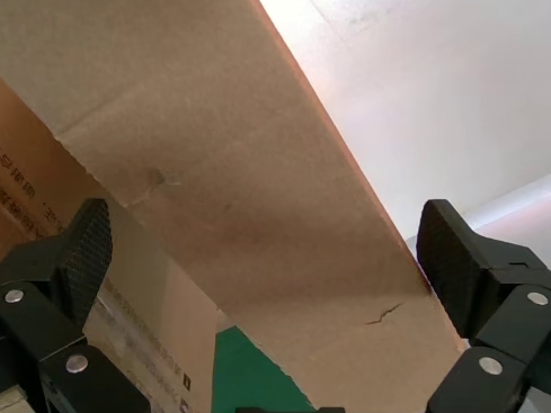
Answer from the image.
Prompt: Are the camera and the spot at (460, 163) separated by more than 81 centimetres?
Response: No

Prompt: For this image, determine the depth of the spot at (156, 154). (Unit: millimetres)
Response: Around 118 millimetres

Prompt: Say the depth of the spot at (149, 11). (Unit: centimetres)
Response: Around 9.9 centimetres

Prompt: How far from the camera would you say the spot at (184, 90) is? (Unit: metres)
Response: Around 0.109 metres

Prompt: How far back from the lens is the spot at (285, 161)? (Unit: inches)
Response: Around 4.8 inches

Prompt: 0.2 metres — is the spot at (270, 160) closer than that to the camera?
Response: Yes

